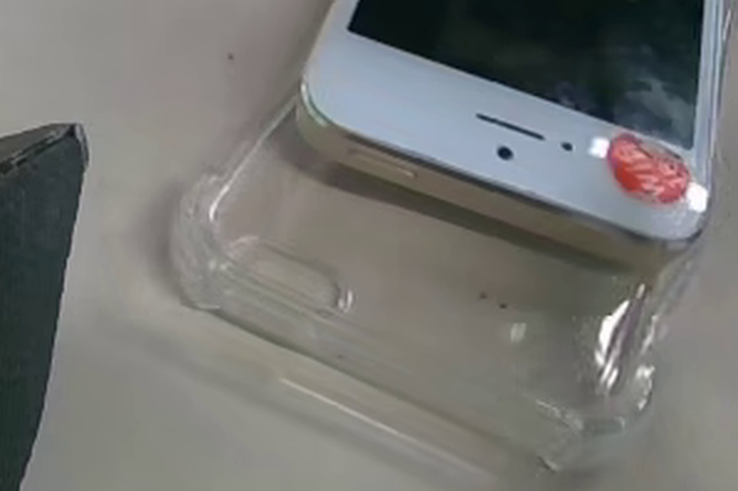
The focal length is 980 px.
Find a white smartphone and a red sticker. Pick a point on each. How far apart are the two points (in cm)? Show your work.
White smartphone: pixel (519, 55), depth: about 13.8 cm
Red sticker: pixel (650, 173), depth: about 12.8 cm
Gap across the image: about 2.2 cm
Depth gap = 13.8 - 12.8 = 1.0 cm
Total distance = sqrt(gap across the image^2 + depth gap^2) = sqrt(2.2^2 + 1.0^2) = 2.4 cm
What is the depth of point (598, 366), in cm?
11.9
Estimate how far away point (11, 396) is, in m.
0.082
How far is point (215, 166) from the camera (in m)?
0.127
